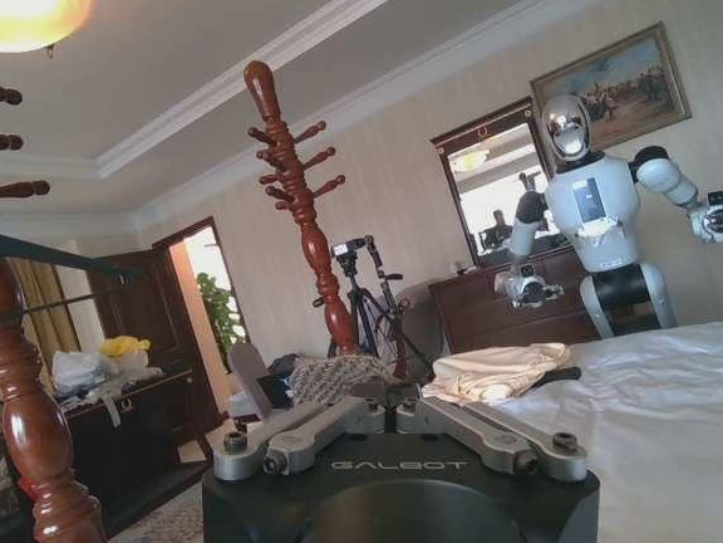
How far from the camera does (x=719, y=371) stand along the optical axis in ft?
3.560

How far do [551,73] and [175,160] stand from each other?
9.788ft

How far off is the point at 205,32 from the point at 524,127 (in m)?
2.105

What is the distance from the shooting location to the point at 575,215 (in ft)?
5.537

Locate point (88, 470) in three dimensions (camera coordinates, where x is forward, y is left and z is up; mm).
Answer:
(3063, 1727, -1261)

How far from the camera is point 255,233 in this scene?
181.75 inches

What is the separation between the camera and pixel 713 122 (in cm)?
292.6

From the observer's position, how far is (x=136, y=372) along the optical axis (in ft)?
11.288

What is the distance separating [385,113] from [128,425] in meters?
2.942

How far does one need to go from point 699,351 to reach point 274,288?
12.255 ft

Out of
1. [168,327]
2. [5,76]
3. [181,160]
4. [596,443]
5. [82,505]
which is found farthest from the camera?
[168,327]

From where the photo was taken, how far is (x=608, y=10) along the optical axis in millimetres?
3104

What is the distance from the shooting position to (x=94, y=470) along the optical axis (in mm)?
3099

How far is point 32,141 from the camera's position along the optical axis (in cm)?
331.6

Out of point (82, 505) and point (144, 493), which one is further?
point (144, 493)

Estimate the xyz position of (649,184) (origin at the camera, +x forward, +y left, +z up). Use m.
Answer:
(1.620, -0.949, 0.288)

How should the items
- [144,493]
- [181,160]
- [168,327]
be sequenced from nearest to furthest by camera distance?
[144,493], [181,160], [168,327]

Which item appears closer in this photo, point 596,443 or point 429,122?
point 596,443

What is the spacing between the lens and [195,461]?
149.47 inches

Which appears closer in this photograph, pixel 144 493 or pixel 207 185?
pixel 144 493

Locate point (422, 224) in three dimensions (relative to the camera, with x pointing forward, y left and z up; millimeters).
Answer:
(3847, -474, 366)

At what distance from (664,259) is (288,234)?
2.922 m

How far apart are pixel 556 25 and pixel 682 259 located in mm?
1717
